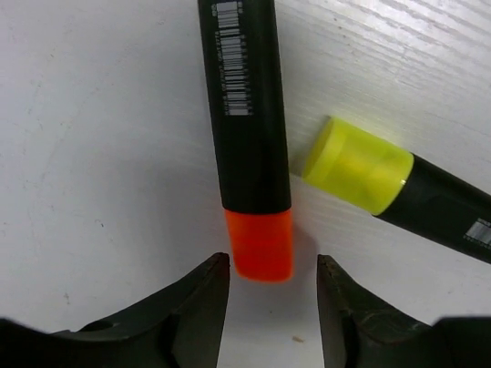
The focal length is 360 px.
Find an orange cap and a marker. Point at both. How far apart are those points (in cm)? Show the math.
Orange cap: at (261, 237), depth ≈ 13.6 cm
Marker: at (238, 29), depth ≈ 10.3 cm
Gap in the image plane ≈ 6.2 cm
Depth gap = 13.6 − 10.3 = 3.3 cm
Total distance = √(gap in the image plane² + depth gap²) = √(6.2² + 3.3²) = 7.0 cm
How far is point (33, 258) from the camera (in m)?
0.16
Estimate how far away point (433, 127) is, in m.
0.13
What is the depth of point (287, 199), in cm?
13.2
